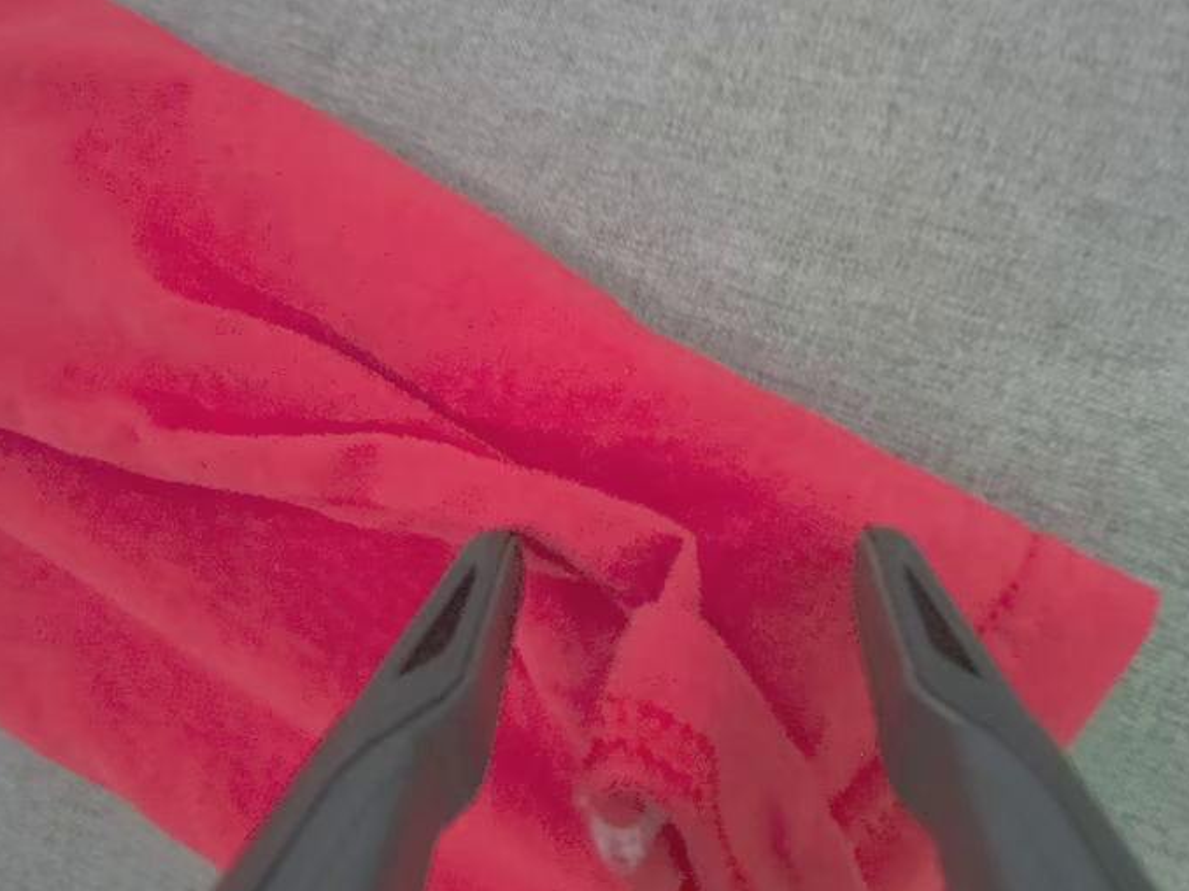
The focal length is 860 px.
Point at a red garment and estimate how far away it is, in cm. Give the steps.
Position in the image: (69, 355)
Endpoints: (32, 745), (376, 148)
Span in the image = sqrt((376 - 32)**2 + (745 - 148)**2) = 689 px
True span ~ 11.9 cm
Distance = focal length * true span / span in the image = 860 * 11.9 / 689 = 14.9 cm
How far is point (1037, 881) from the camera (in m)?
0.063
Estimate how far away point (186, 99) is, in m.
0.144
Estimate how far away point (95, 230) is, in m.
0.142
